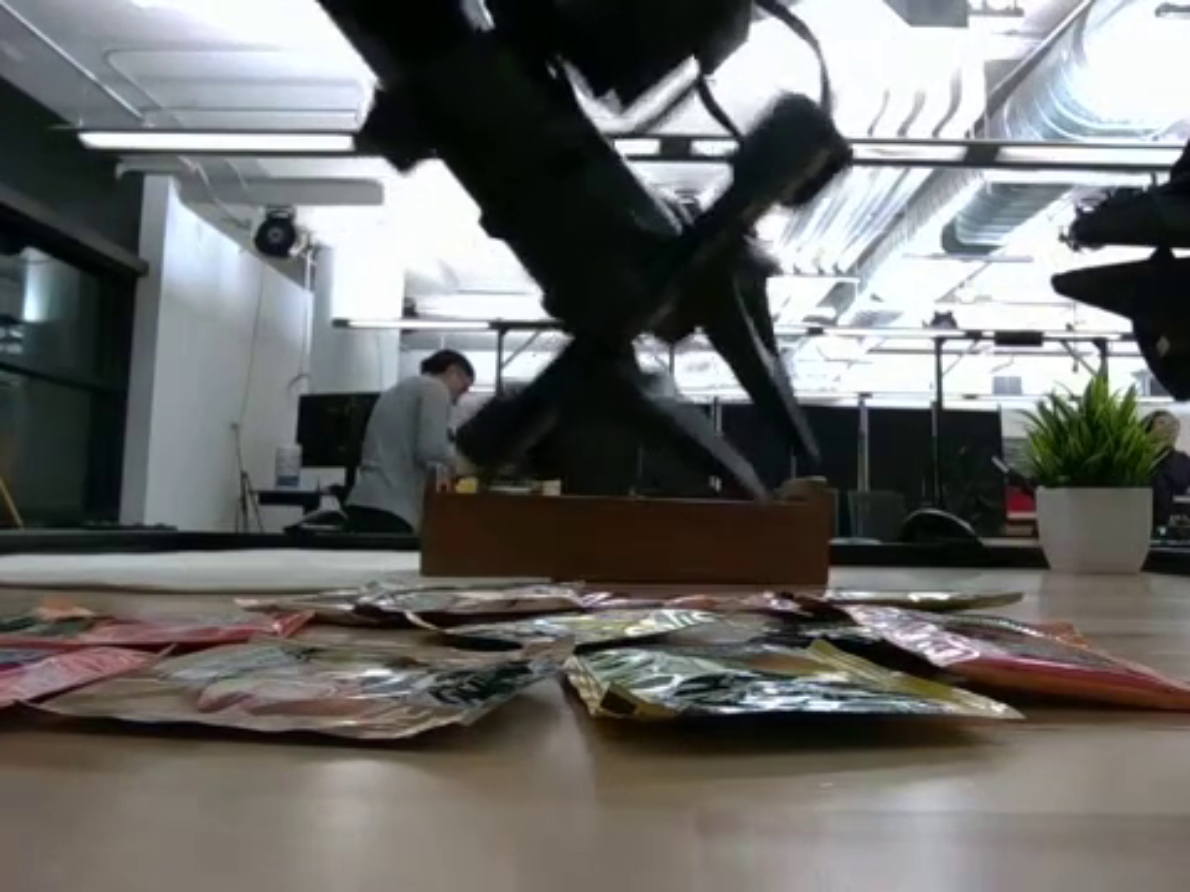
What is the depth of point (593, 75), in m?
0.315
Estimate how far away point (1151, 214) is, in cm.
38.0
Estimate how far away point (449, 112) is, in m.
0.304
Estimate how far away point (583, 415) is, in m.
0.300
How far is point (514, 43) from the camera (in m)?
0.311
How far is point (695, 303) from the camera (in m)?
0.271
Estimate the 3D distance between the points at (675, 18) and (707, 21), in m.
0.015
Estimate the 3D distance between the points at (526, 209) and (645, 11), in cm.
8.7
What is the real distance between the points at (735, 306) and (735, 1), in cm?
13.3
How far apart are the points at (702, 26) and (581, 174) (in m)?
0.083
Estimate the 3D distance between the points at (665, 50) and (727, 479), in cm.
16.7
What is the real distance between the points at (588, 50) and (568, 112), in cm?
2.6
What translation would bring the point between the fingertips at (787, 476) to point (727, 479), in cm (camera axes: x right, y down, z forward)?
-2.2, 0.1, -0.1
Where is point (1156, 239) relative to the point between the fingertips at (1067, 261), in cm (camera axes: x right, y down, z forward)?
2.4, -0.3, -3.2
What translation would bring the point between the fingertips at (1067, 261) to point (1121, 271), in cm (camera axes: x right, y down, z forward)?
3.8, 0.1, 1.7
